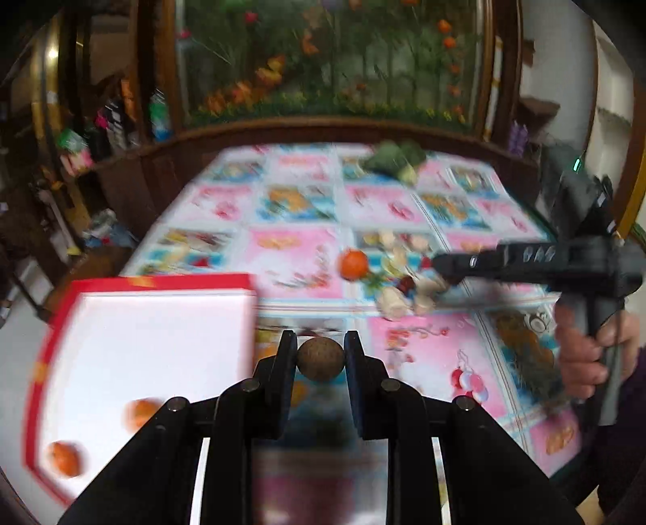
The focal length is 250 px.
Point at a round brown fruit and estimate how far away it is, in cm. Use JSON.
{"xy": [321, 360], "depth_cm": 11.9}
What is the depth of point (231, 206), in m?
0.400
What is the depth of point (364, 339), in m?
0.226
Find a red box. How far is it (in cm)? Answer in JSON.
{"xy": [154, 283], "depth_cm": 22.9}
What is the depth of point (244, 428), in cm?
6.0
